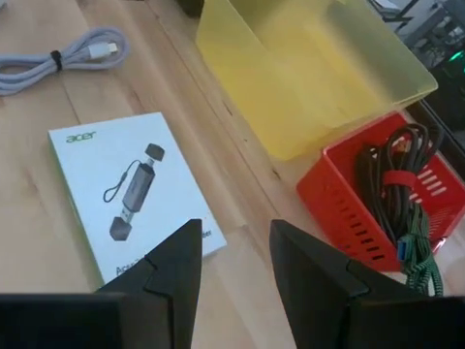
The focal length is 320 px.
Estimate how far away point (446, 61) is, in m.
2.34
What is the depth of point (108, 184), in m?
0.20
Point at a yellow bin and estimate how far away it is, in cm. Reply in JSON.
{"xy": [317, 69], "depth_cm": 41.4}
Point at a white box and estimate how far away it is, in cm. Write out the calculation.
Position in the image: (100, 148)
Opposite edges: (74, 211), (190, 171)
Apparent size = √((190 - 74)² + (211 - 171)²) = 123 px
True size ≈ 8.3 cm
Depth = focal length × true size / apparent size = 320 × 8.3 / 123 = 21.6 cm
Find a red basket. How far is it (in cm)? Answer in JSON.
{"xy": [325, 188], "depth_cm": 25.4}
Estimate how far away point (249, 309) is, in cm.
21.9
